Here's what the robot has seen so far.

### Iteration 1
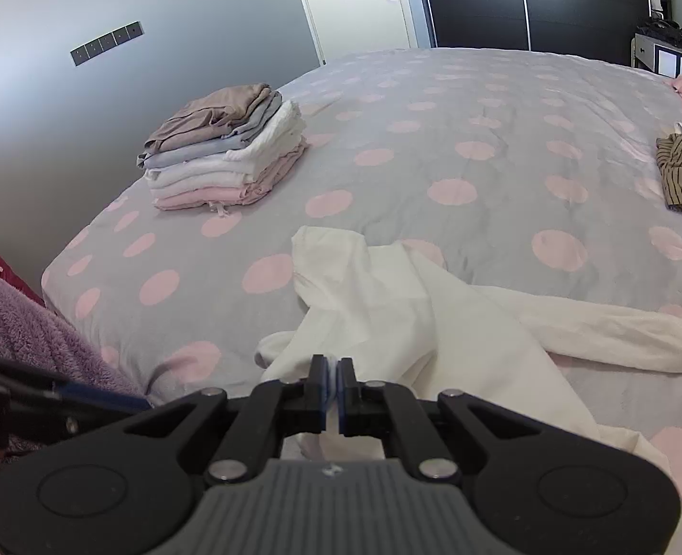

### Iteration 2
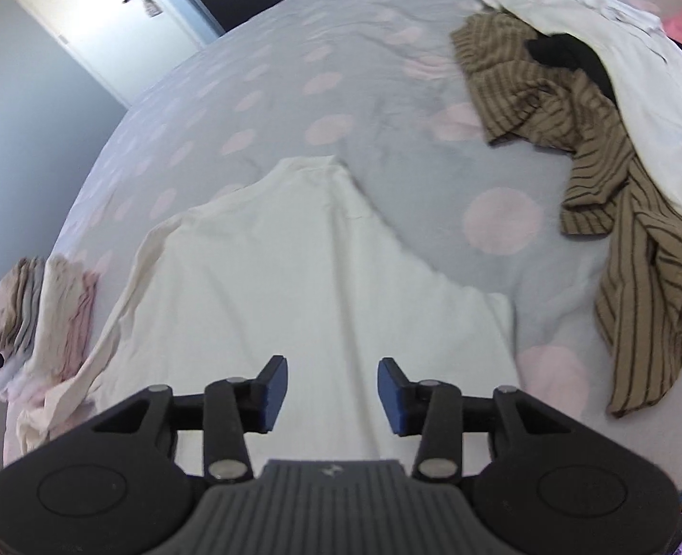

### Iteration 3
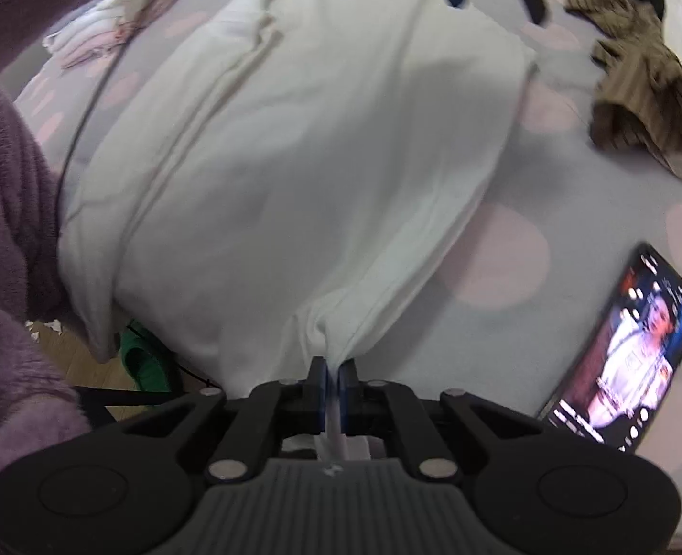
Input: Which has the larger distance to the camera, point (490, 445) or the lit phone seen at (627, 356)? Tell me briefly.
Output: The lit phone seen at (627, 356).
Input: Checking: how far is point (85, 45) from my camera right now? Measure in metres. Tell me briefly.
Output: Around 0.43 m.
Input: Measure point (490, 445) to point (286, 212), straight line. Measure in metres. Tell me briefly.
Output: About 0.20 m, straight-line.
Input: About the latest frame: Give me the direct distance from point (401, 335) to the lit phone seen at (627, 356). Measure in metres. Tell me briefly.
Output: Roughly 0.14 m.
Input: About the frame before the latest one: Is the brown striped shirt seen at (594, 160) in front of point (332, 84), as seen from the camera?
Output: Yes
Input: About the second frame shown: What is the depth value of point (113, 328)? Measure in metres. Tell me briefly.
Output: That's 0.48 m.
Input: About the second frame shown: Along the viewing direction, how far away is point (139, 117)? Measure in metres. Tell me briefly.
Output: The camera is 1.07 m from point (139, 117).
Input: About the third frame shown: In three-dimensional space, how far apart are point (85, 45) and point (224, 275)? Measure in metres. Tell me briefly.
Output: The distance is about 0.63 m.
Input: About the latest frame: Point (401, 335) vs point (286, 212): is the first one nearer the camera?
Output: Yes
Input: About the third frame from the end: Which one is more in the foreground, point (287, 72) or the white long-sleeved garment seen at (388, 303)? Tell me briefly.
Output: The white long-sleeved garment seen at (388, 303) is nearer the lens.
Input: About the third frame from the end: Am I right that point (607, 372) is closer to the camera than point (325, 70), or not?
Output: Yes
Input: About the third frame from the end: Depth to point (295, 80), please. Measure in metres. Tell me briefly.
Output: Its depth is about 1.33 m.
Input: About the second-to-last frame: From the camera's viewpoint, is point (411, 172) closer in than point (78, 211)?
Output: Yes
